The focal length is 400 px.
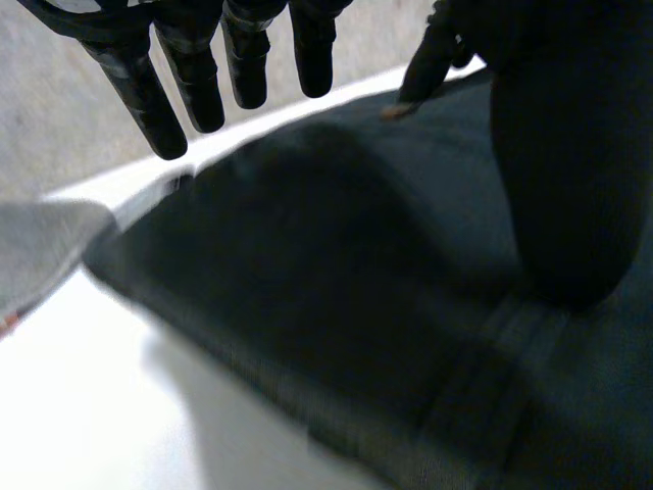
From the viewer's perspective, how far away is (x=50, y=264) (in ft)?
0.928

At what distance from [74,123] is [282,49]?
32.6 cm

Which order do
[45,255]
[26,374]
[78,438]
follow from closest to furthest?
[78,438]
[26,374]
[45,255]

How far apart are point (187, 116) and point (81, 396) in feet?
1.710

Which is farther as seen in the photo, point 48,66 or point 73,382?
point 48,66

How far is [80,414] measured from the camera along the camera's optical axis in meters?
0.171

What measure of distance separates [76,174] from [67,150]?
34 millimetres

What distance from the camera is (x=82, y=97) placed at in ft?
1.786

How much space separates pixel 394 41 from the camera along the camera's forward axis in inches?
28.49

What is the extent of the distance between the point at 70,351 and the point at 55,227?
151mm

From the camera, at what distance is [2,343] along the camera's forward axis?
0.232 metres

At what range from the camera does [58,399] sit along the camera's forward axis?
0.597ft

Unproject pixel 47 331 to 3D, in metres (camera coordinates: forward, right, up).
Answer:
(0.232, -0.164, -0.049)

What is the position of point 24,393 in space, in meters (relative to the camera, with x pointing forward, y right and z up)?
(0.190, -0.145, -0.070)

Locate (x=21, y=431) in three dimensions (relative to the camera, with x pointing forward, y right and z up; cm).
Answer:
(17.1, -13.1, -7.9)

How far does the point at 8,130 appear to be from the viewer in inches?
20.56

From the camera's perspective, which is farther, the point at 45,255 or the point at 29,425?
the point at 45,255

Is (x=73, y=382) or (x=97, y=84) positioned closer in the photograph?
(x=73, y=382)

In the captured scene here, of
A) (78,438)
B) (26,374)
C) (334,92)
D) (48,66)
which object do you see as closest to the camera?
(78,438)

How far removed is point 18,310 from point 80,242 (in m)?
0.070

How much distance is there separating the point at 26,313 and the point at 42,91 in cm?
41.0

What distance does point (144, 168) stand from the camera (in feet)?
1.769

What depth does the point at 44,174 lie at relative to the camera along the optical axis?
557 millimetres
